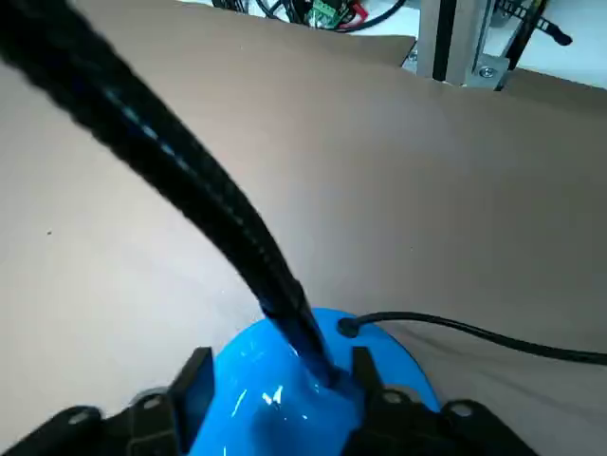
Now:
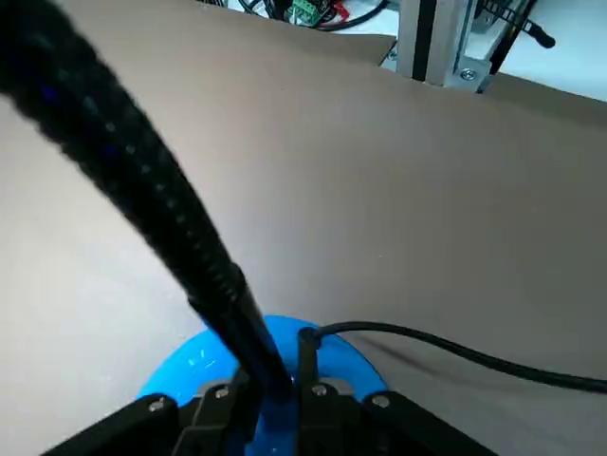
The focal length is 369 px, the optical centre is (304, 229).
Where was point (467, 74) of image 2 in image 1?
[485, 72]
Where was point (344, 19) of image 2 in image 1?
[363, 19]
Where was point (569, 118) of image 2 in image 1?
[587, 111]
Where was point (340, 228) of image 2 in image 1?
[371, 226]
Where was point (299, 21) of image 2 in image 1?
[319, 24]
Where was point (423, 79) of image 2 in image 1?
[443, 78]
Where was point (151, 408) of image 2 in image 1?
on the gripper
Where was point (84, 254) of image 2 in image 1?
[140, 257]
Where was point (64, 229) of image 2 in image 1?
[118, 235]
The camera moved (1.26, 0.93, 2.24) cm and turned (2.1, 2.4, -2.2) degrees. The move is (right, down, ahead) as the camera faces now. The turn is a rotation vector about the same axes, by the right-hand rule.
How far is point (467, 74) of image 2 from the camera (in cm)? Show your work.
In image 1: (485, 72)
Lens distortion: small
With the camera's turn undone = (485, 72) rotated by (-2.1, -2.4, 2.2) degrees = (469, 97)
Shift in y = 97 - 74 = 23 px
Pixels from centre = 97 - 229 = -132 px
Depth = (focal length * move down - pixels from centre * move ahead) / shift = (369 * 0.93 - (-132) * 2.24) / 23 = (343.17 - (-295.68)) / 23 = 638.85 / 23 = 27.8 cm
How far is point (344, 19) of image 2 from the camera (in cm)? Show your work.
In image 1: (363, 19)
Lens distortion: small
With the camera's turn undone = (363, 19) rotated by (-2.1, -2.4, 2.2) degrees = (354, 40)
Shift in y = 40 - 19 = 21 px
Pixels from centre = 40 - 229 = -189 px
Depth = (focal length * move down - pixels from centre * move ahead) / shift = (369 * 0.93 - (-189) * 2.24) / 21 = (343.17 - (-423.36)) / 21 = 766.53 / 21 = 36.5 cm
